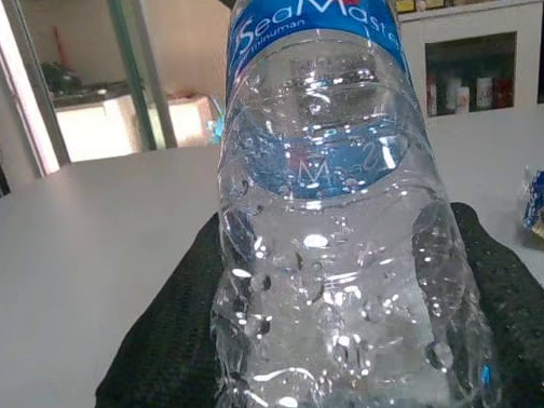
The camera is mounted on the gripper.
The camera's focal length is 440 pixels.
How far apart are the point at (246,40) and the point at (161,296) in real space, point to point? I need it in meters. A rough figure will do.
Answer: I'd say 0.07m.
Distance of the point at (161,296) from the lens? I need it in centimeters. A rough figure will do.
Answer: Around 7cm.
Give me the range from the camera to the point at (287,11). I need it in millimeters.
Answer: About 106mm from the camera.
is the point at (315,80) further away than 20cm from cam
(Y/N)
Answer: N
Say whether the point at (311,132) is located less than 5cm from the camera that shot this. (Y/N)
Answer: N
